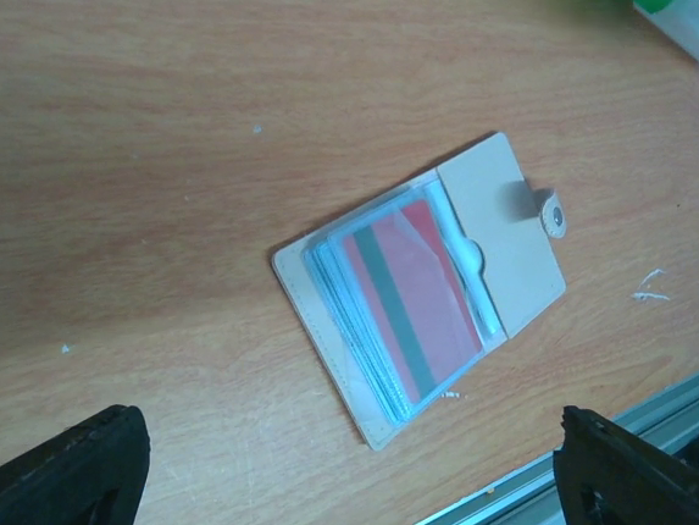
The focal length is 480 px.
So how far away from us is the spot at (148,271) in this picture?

Approx. 18.3 cm.

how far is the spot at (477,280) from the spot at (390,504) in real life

Approx. 12.2 cm.

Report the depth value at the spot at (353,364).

Approx. 21.9 cm.

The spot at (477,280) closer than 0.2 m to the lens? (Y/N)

N.

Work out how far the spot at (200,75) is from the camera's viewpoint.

Approx. 19.6 cm.

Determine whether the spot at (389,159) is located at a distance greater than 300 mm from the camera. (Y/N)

N.

